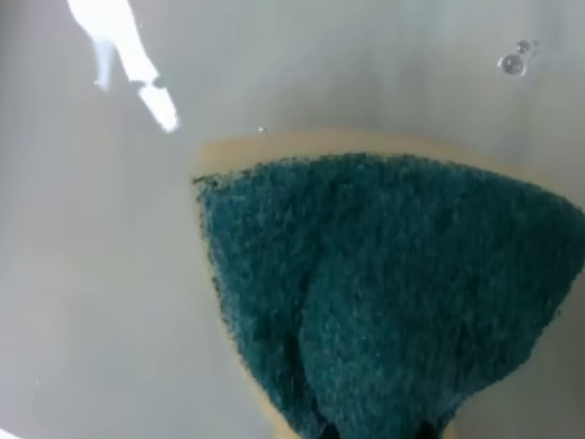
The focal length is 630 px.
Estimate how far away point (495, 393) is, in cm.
12.7
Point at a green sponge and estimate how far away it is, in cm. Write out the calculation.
Pixel: (396, 261)
Endpoints: (281, 159), (494, 382)
Size in the image = sqrt((494 - 281)**2 + (382 - 159)**2) = 308 px
Physical size ~ 5.1 cm
Depth = focal length * physical size / size in the image = 630 * 5.1 / 308 = 10.4 cm
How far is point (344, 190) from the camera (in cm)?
9.9
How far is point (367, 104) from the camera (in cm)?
11.8
